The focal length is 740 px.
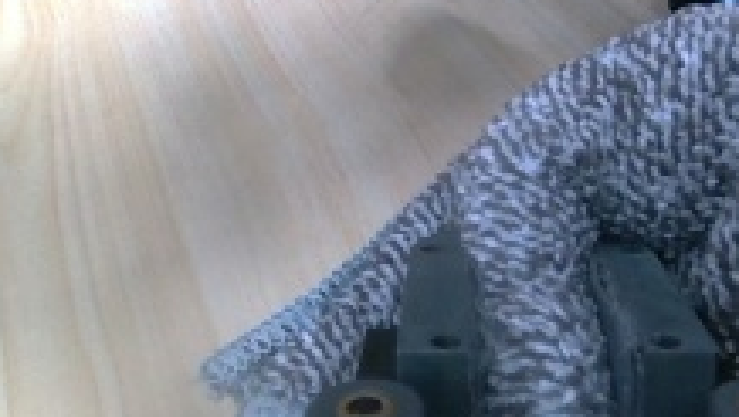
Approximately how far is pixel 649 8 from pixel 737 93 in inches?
3.72

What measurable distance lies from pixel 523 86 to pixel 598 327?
0.093 m

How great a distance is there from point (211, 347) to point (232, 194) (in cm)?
3.9

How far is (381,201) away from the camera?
16.0 cm

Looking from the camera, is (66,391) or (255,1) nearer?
(66,391)

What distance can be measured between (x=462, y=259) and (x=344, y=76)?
0.107 meters

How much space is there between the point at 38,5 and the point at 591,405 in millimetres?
241

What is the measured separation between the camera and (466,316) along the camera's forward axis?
3.02 inches

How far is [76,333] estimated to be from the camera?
16.8 centimetres

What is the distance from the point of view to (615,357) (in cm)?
7.7

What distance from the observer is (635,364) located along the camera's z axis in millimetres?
70

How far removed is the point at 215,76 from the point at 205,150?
0.027m

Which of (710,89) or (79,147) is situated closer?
(710,89)

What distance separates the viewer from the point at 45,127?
0.712 feet

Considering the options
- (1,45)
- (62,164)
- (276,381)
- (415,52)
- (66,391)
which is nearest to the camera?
(276,381)

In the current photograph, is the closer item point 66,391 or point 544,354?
point 544,354

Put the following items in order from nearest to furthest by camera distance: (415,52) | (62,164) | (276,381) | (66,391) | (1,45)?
(276,381) < (66,391) < (415,52) < (62,164) < (1,45)

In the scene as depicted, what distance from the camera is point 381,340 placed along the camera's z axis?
8.6cm

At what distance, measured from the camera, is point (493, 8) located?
7.27 inches

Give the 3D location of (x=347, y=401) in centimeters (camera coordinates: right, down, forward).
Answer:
(-0.2, 1.8, 6.9)

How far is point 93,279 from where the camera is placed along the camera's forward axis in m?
0.176

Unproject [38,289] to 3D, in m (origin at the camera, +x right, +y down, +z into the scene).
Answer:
(-0.075, 0.019, 0.180)

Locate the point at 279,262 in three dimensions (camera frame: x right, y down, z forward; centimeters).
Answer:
(-1.8, 1.2, 16.0)
